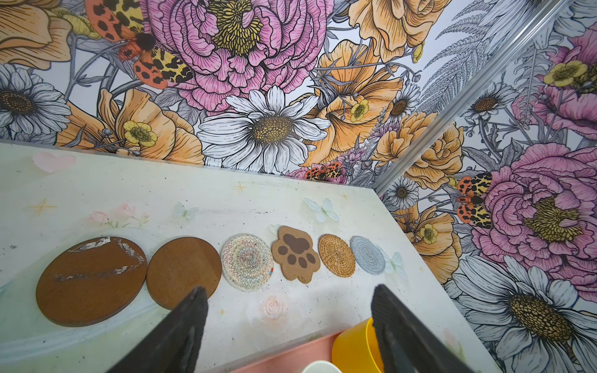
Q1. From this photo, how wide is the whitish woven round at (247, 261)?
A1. Approx. 9.8 centimetres.

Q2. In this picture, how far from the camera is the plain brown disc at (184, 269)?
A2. Approx. 33.4 centimetres.

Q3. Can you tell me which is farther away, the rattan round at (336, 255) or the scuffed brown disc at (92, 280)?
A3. The rattan round.

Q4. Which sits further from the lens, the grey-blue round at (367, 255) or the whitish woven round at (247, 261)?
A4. The grey-blue round.

